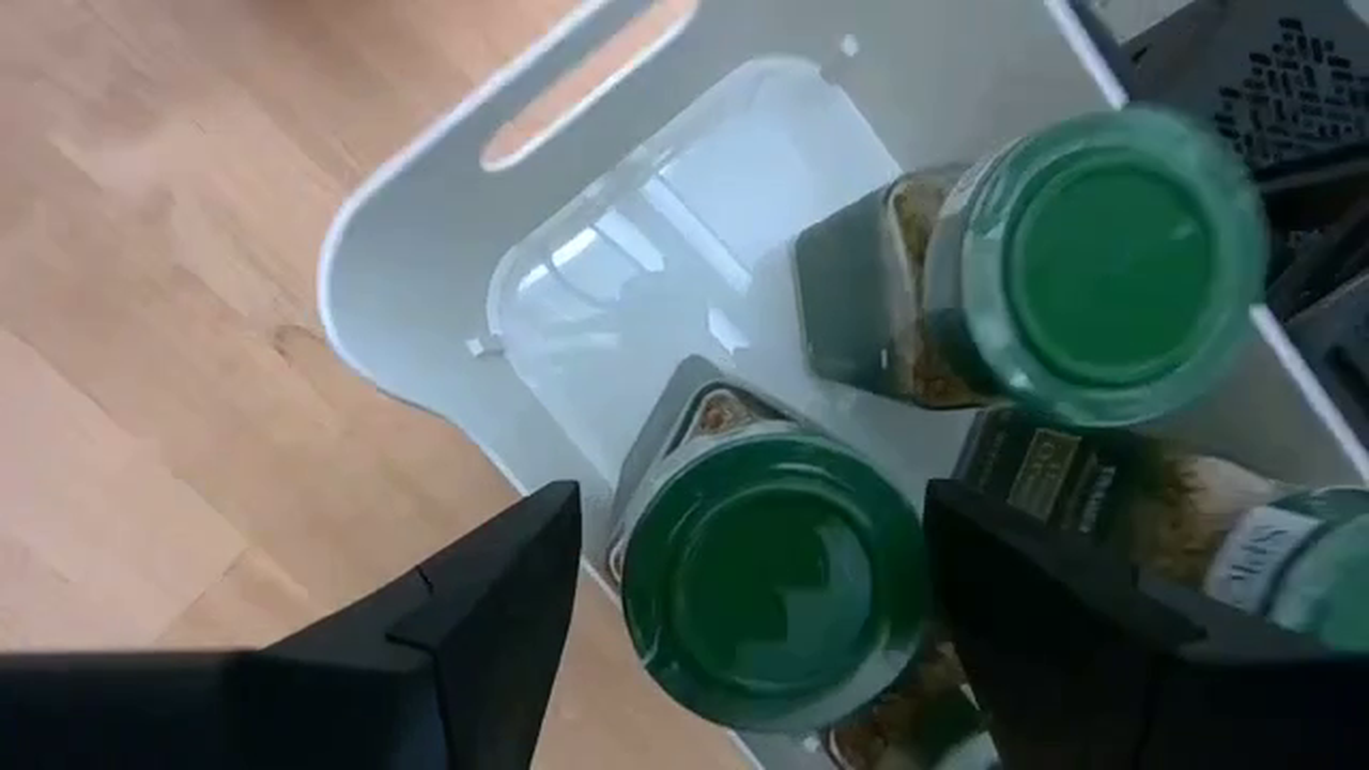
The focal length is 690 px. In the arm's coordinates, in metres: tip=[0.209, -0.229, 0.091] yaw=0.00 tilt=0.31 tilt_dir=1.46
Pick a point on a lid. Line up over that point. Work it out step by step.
Lid: at (777, 565)
Going straight down, the gripper lands at: (755, 505)
Offset right in the image ≈ 0.001 m
Offset up in the image ≈ -0.006 m
Image right, in the arm's axes = (cos(yaw), sin(yaw)) = (cos(0.00), sin(0.00)) = (1.000, 0.000)
Image up, in the arm's axes = (-sin(yaw), cos(yaw)) = (0.000, 1.000)
Move = offset right * image right + offset up * image up = 0.001 * (1.000, 0.000) + (-0.006) * (0.000, 1.000) = (0.001, -0.006) m
New position = tip + move = (0.209, -0.229) + (0.001, -0.006) = (0.210, -0.235) m
Length of the move = sqrt(0.001^2 + (-0.006)^2) = 0.006 m
Lined up already (within 0.02 m)? 0.006 < 0.02, so yes
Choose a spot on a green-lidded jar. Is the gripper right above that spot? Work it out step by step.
Green-lidded jar: at (1038, 279)
Going straight down, the gripper lands at: (755, 505)
Offset right in the image ≈ 0.036 m
Offset up in the image ≈ 0.034 m
Image right, in the arm's axes = (cos(yaw), sin(yaw)) = (cos(0.00), sin(0.00)) = (1.000, 0.000)
Image up, in the arm's axes = (-sin(yaw), cos(yaw)) = (0.000, 1.000)
Move = offset right * image right + offset up * image up = 0.036 * (1.000, 0.000) + 0.034 * (0.000, 1.000) = (0.036, 0.034) m
New position = tip + move = (0.209, -0.229) + (0.036, 0.034) = (0.245, -0.195) m
Length of the move = sqrt(0.036^2 + 0.034^2) = 0.050 m
Lined up (within 0.02 m)? 0.050 >= 0.02, so no
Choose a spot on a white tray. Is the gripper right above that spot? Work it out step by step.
White tray: at (529, 281)
Going straight down, the gripper lands at: (755, 505)
Offset right in the image ≈ -0.053 m
Offset up in the image ≈ 0.043 m
Image right, in the arm's axes = (cos(yaw), sin(yaw)) = (cos(0.00), sin(0.00)) = (1.000, 0.000)
Image up, in the arm's axes = (-sin(yaw), cos(yaw)) = (0.000, 1.000)
Move = offset right * image right + offset up * image up = -0.053 * (1.000, 0.000) + 0.043 * (0.000, 1.000) = (-0.053, 0.043) m
New position = tip + move = (0.209, -0.229) + (-0.053, 0.043) = (0.156, -0.186) m
Length of the move = sqrt((-0.053)^2 + 0.043^2) = 0.068 m
Lined up (within 0.02 m)? 0.068 >= 0.02, so no
